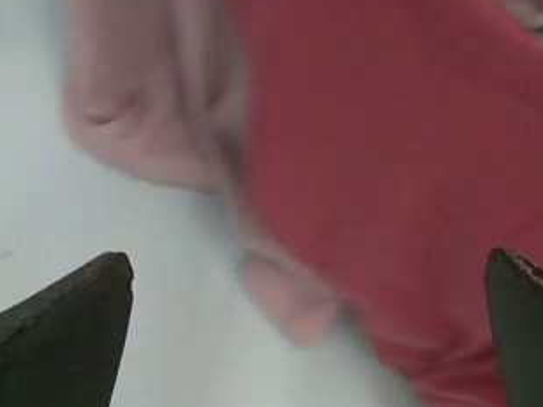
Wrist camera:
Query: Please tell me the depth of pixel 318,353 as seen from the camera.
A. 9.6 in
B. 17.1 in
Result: B
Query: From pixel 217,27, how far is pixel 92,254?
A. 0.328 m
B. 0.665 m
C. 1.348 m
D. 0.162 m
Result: D
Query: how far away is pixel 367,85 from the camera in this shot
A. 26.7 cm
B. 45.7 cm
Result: A
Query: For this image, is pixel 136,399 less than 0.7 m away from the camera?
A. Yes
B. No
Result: A
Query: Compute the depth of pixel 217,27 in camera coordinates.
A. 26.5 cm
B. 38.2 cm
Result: B
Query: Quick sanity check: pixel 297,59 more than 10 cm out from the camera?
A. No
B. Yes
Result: B
